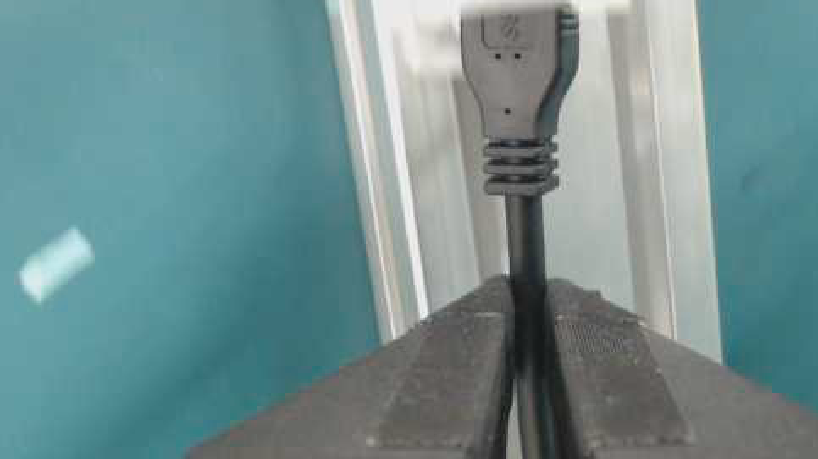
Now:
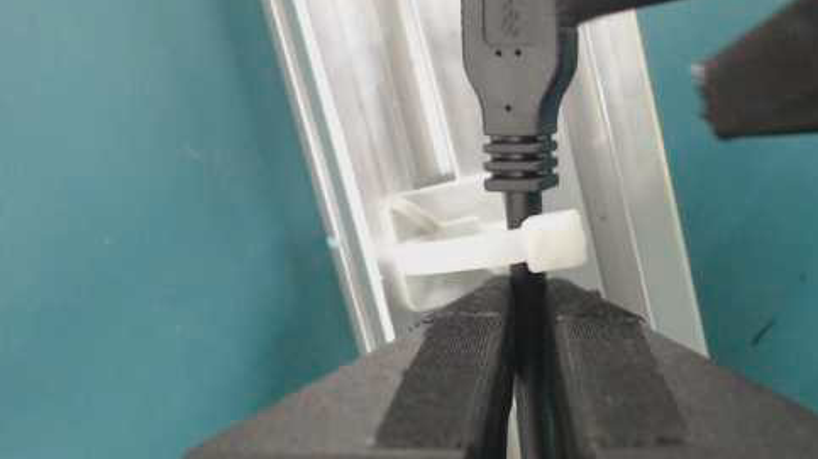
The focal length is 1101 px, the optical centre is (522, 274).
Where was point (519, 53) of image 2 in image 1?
moved
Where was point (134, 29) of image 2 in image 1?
out of view
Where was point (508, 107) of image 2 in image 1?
moved
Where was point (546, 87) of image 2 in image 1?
moved
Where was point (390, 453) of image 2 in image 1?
on the gripper
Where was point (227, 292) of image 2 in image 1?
[215, 51]
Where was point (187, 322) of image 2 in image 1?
[169, 77]
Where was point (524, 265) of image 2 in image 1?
moved
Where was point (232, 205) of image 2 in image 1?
out of view
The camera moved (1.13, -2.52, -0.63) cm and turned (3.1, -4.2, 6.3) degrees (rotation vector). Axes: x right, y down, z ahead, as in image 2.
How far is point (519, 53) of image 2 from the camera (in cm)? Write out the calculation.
In image 1: it moved, so can't triangulate
Depth ≈ 13.3 cm
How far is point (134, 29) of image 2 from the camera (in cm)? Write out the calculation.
In image 1: out of view, so can't triangulate
Depth ≈ 18.5 cm
